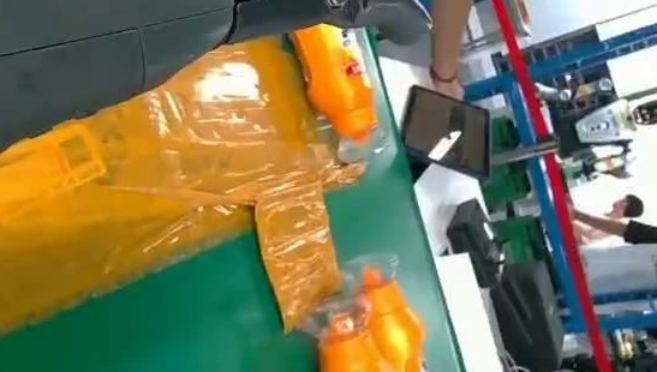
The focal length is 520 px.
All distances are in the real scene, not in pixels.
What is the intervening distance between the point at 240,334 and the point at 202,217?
0.329 feet

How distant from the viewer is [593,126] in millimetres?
3277

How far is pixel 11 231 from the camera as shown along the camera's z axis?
271 millimetres

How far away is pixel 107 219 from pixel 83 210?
1.9 centimetres

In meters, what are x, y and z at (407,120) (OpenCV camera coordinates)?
(0.137, -0.116, 0.907)

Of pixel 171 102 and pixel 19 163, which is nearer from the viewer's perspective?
pixel 19 163

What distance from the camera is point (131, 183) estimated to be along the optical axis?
0.35 metres

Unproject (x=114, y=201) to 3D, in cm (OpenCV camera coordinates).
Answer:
(-14.0, 1.0, 33.1)

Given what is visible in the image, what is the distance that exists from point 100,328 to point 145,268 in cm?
5.2

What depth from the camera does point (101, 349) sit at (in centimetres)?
30.9

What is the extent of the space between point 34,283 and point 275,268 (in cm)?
22.7

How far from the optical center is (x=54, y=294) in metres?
0.29

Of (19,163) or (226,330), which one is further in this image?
(226,330)

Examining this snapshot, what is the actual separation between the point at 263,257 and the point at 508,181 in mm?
2074

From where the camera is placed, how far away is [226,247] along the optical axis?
428 millimetres

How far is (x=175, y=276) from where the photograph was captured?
14.72 inches

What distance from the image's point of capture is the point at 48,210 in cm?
29.1

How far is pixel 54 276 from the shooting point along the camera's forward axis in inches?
11.49

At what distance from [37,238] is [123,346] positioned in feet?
0.29

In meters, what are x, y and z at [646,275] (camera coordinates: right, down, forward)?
(1.374, 0.384, 2.323)
